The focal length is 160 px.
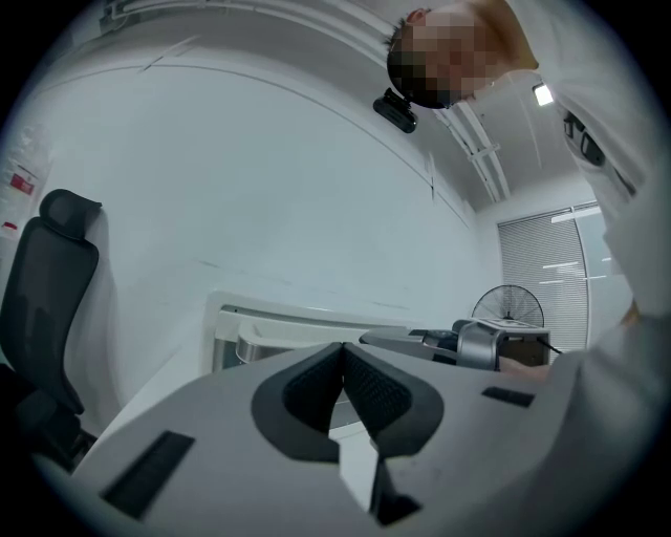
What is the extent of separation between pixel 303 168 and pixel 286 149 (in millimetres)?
124

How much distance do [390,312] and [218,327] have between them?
78.9 cm

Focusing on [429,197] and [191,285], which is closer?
[191,285]

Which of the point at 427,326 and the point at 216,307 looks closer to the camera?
the point at 216,307

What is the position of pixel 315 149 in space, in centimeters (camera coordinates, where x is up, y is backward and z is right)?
(58.8, -67.6, -11.0)

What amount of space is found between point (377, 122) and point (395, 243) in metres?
1.04

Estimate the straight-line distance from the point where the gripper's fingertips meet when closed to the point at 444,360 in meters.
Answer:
0.09

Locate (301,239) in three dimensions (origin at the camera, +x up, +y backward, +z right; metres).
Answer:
(0.110, -0.610, -0.141)

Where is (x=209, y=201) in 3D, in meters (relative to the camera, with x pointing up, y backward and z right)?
(0.236, -0.453, -0.459)

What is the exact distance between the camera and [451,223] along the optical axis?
1.32m

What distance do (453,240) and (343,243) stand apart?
124.1cm

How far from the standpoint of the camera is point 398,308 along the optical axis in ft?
2.73

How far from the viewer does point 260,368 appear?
0.225ft

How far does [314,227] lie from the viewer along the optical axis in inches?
25.19

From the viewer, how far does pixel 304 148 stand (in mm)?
650

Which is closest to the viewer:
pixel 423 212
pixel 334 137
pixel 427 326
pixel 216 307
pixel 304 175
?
pixel 216 307

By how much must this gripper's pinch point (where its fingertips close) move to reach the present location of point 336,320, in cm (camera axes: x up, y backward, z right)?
(-2.6, -11.9, -1.0)

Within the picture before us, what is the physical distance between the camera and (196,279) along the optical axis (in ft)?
1.39

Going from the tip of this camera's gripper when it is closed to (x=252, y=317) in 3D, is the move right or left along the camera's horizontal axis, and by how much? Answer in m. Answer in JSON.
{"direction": "left", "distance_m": 0.111}

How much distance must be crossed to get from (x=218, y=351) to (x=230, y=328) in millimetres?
33

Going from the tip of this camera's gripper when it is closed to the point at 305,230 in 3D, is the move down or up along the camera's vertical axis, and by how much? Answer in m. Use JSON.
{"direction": "up", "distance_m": 0.204}

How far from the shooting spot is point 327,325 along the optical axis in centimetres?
22.7

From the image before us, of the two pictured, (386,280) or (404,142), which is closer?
(386,280)

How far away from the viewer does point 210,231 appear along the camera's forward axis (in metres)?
0.45

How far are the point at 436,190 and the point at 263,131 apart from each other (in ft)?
4.79

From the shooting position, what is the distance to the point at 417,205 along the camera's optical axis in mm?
1044

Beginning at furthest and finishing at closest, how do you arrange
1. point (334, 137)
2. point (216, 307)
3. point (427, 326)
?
point (427, 326)
point (334, 137)
point (216, 307)
